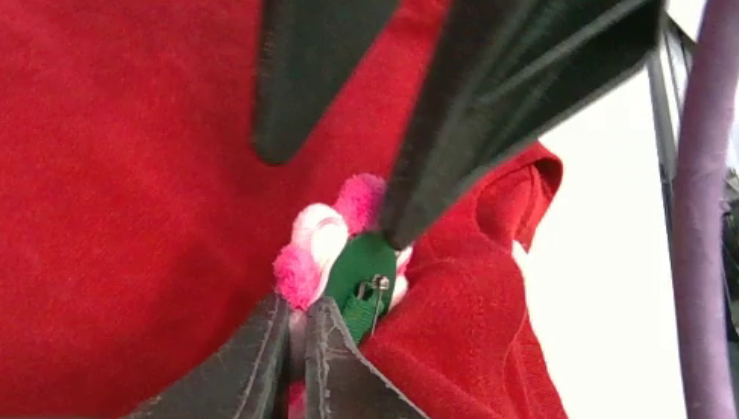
(1) What depth does the camera see the brooch @ (x=346, y=261) at, in inches? Just the number.
Solution: 5.9
(2) how far between the point at (x=560, y=110) and the brooch @ (x=346, y=261)
Give it in inches. Just the number.
Solution: 2.6
(3) Tell me how far it is between the point at (x=574, y=387) and the point at (x=604, y=9). Give it in inches. Just the number.
Solution: 6.4
(4) Tell me the distance from the viewpoint to the point at (x=516, y=384). Give it in inches. Just the number.
Solution: 8.6
(5) Need depth of the point at (x=91, y=374) from the camera. Give it in inches. Just the number.
Solution: 5.4
